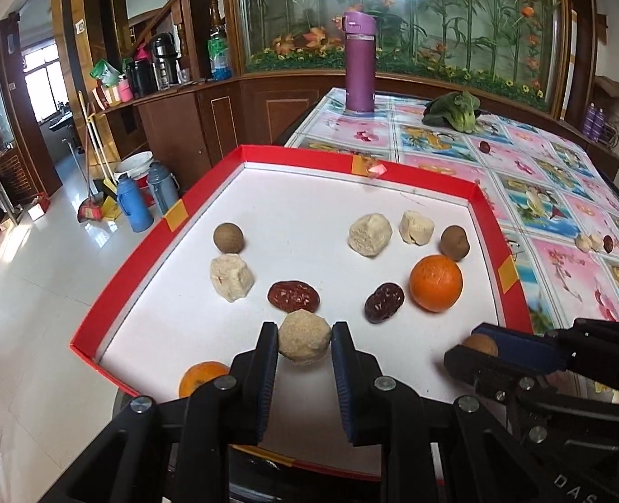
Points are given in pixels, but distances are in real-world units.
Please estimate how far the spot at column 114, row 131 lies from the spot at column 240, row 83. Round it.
100 centimetres
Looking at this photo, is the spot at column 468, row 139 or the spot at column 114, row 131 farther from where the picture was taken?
The spot at column 114, row 131
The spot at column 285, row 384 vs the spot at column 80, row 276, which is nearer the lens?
The spot at column 285, row 384
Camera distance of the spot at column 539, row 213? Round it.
27 centimetres
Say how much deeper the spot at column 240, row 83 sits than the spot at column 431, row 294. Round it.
109 centimetres
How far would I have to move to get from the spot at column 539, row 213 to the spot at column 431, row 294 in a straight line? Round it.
27 centimetres
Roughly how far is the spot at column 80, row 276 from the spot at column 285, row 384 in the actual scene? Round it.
172 centimetres
